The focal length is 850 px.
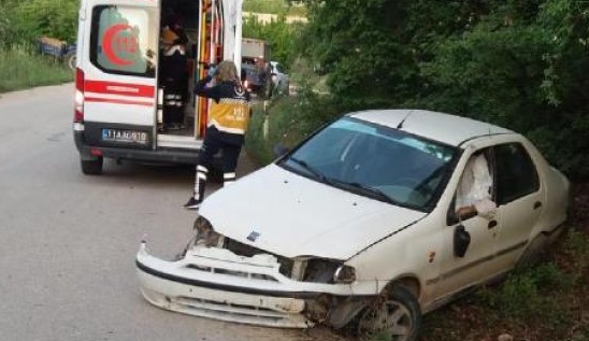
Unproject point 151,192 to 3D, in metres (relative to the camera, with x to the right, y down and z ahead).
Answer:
(-1.78, 0.27, 10.61)

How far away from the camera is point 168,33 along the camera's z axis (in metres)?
12.2

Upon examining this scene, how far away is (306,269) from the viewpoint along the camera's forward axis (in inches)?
223

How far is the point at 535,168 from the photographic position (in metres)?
7.54

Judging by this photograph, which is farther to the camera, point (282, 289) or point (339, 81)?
point (339, 81)

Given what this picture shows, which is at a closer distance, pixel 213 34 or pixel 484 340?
pixel 484 340

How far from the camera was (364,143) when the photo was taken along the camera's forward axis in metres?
7.02

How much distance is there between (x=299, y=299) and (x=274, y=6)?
54.9m

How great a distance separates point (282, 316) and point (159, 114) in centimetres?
577

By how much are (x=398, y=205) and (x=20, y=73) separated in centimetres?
2723

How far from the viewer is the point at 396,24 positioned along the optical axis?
11.5 meters

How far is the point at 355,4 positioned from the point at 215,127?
276 centimetres

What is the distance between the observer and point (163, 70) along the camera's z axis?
39.9 ft

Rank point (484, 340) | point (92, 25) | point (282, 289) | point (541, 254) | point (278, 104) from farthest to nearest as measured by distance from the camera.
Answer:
point (278, 104) → point (92, 25) → point (541, 254) → point (484, 340) → point (282, 289)

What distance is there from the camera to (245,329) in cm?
570

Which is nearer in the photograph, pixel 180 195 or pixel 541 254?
pixel 541 254

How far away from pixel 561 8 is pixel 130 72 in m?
5.83

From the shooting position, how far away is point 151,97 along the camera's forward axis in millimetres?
10624

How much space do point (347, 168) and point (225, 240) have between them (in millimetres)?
1322

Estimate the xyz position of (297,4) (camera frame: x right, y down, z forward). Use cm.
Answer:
(4, -238, 1230)

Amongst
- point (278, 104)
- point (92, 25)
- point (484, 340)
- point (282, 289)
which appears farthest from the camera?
point (278, 104)

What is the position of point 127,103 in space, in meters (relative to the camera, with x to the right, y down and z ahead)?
(-2.07, -0.83, 10.60)

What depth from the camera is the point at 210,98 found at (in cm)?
951
